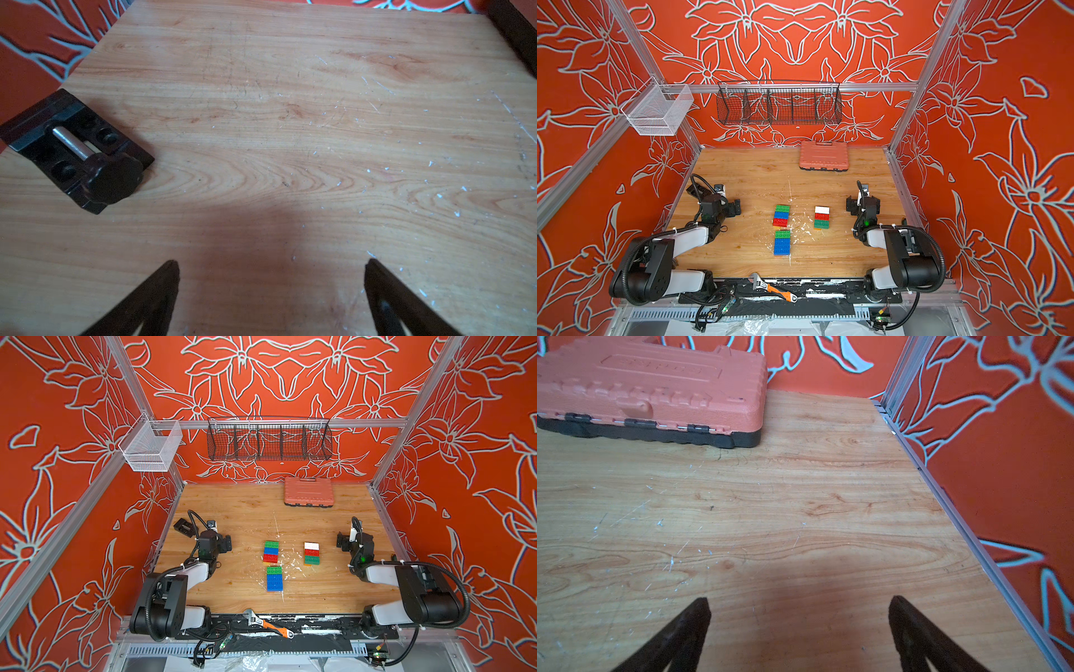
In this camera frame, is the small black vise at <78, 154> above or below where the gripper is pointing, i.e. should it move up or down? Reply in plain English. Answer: That's a move up.
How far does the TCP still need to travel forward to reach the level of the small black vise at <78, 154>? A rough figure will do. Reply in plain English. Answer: 8 cm more.
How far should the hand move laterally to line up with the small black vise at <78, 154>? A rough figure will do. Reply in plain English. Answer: It comes to 16 cm left.
